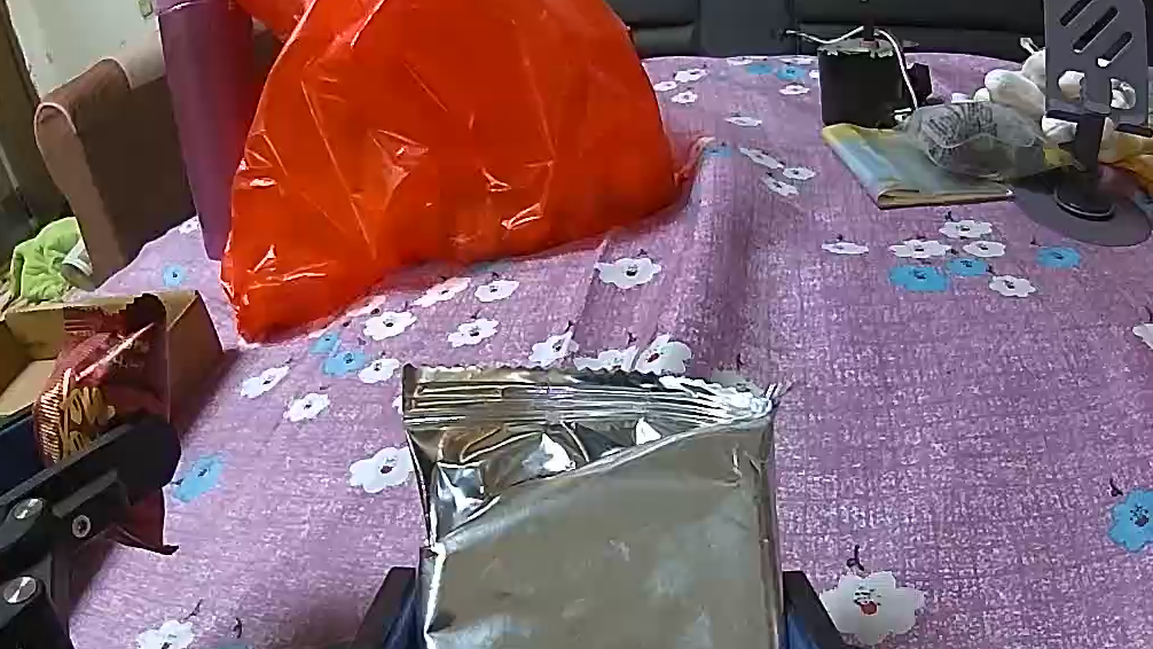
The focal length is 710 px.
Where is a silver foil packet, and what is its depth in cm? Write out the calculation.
Pixel: (599, 577)
Endpoints: (420, 609), (779, 590)
Span in the image = √((779 - 420)² + (609 - 590)²) = 360 px
Actual span ≈ 5.6 cm
Distance from the camera = focal length × actual span / span in the image = 710 × 5.6 / 360 = 11.0 cm
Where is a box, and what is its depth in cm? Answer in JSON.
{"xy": [1, 375], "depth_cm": 34.7}
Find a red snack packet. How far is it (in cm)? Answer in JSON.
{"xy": [109, 375], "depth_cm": 13.9}
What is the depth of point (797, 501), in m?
0.201
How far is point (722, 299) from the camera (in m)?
0.262
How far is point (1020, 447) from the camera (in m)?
0.194
